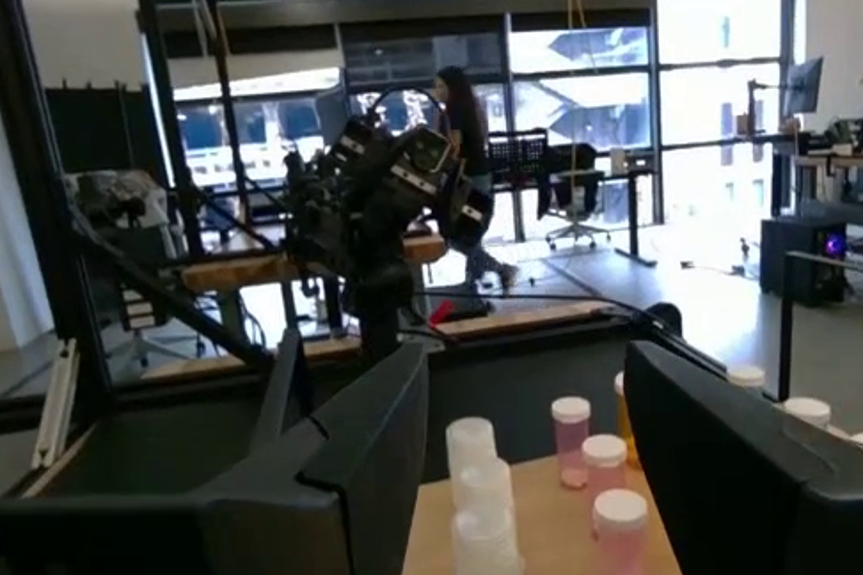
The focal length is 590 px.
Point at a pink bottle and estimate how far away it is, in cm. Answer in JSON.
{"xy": [569, 409], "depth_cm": 41.4}
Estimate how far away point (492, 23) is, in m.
3.848
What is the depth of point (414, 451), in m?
0.093
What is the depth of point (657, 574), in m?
0.342
